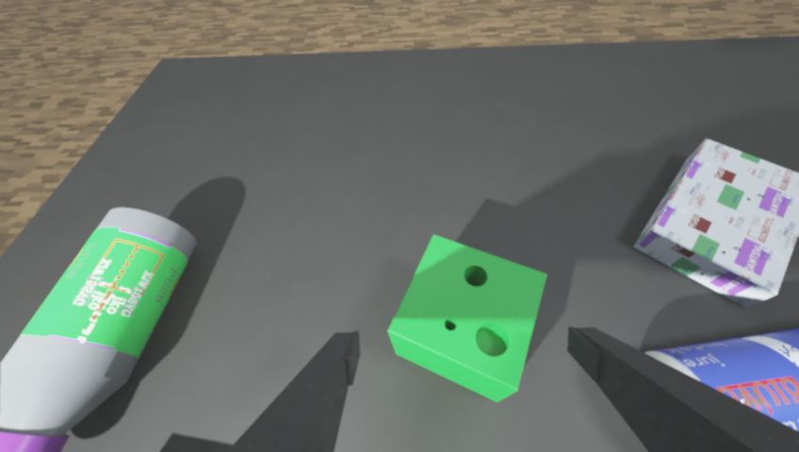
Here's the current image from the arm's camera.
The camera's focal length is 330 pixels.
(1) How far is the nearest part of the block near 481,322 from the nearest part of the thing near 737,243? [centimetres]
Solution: 9.2 cm.
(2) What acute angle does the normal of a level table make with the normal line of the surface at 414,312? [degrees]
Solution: 0°.
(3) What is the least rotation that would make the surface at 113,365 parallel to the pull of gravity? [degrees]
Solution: 6°.
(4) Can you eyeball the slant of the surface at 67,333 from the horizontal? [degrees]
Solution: 27°.
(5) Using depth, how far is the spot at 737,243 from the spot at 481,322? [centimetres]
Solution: 17.5 cm.
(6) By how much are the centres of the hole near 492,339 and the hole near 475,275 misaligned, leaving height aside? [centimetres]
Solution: 3.3 cm.
